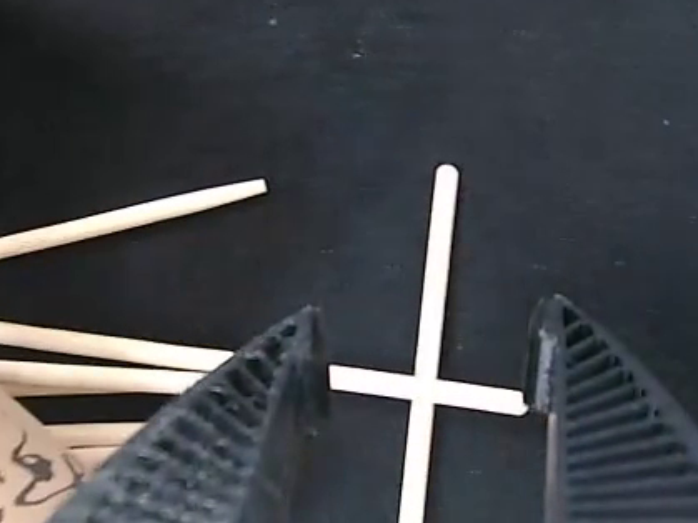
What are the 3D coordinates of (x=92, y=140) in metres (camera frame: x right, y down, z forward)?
(-0.073, -0.035, 0.220)

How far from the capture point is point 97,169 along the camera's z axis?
0.713 feet

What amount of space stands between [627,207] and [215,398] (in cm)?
13.6

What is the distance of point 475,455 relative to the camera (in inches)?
7.48

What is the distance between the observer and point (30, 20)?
0.761 feet

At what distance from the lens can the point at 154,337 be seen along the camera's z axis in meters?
0.203

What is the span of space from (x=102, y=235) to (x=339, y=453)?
8.8cm

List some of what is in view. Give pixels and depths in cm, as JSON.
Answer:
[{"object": "desk", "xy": [643, 44], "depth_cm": 21.3}]

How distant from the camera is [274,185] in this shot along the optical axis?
0.212m

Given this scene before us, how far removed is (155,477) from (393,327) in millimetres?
109

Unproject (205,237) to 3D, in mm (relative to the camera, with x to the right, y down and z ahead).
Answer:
(-39, -7, 210)

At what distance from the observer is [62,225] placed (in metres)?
0.212

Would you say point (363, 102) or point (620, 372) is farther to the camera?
point (363, 102)

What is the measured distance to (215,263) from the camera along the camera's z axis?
0.208 meters

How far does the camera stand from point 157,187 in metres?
0.214

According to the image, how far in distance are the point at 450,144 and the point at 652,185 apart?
0.056 m

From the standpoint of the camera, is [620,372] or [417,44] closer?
[620,372]
